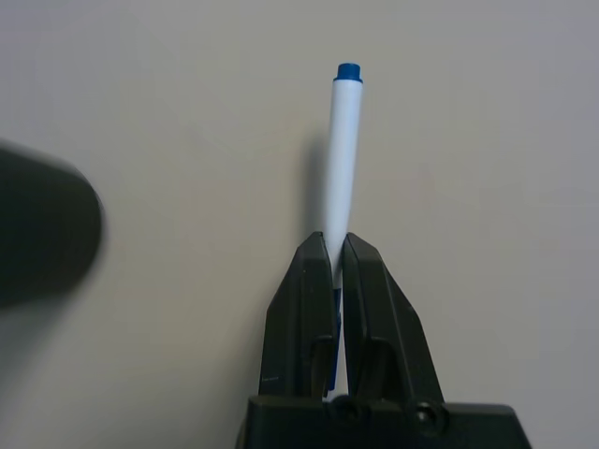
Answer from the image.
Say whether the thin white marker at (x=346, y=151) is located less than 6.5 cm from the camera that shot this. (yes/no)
no
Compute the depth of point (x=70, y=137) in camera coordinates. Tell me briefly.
Around 16.3 cm.
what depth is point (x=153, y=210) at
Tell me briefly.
About 15.5 cm.
